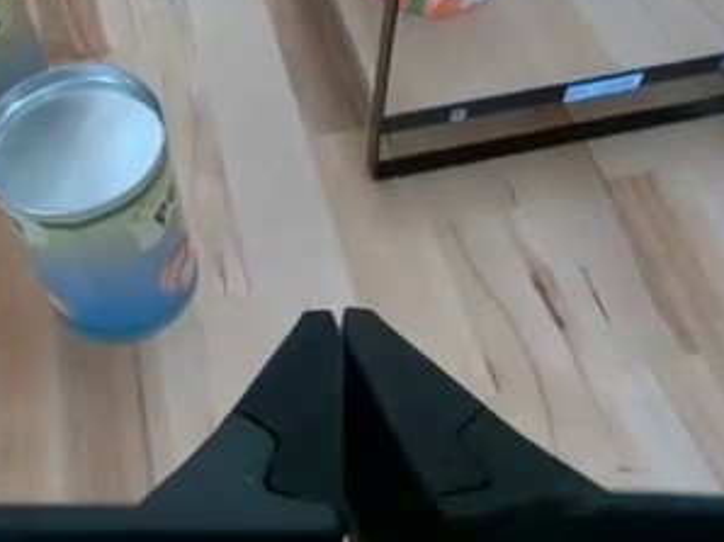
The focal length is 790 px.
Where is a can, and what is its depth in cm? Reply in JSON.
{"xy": [74, 134], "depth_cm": 28.4}
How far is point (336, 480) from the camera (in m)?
0.064
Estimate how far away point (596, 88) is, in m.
0.354
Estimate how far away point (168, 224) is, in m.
0.298
